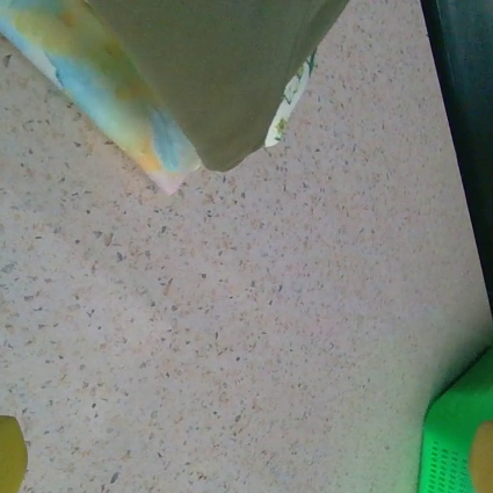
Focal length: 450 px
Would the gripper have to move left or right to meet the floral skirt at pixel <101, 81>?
left
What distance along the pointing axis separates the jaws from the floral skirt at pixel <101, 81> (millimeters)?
100
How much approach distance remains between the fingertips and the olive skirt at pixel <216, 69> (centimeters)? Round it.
7
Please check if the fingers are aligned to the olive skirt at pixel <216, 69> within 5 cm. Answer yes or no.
No.
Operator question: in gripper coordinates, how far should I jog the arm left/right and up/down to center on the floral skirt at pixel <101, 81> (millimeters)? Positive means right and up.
(-50, 63)
